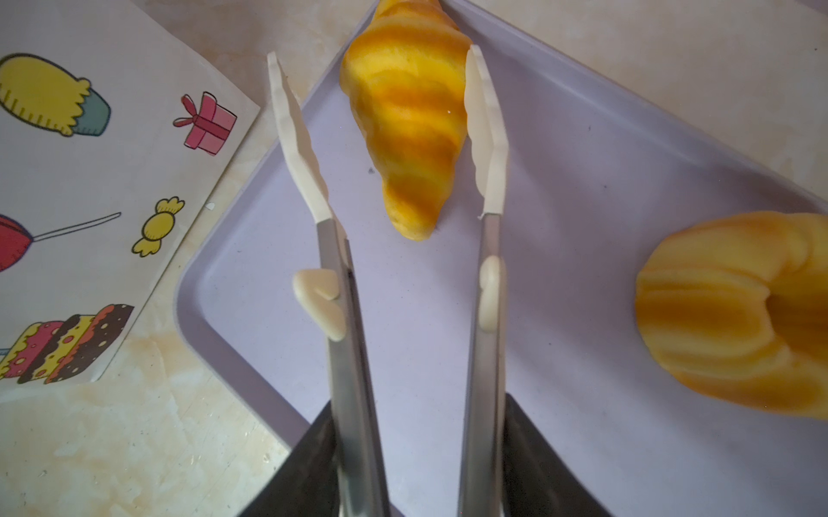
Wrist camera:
Input: is the croissant at (731, 284) left of the jaws
(yes/no)
Output: No
Input: Need the vertical delta between the gripper's pointing axis and the croissant at (731, 284) in gripper coordinates.
Output: Up 2.2cm
Input: How far into the scene is the croissant at (731, 284), counting from the camera?
Output: Approx. 12.3cm
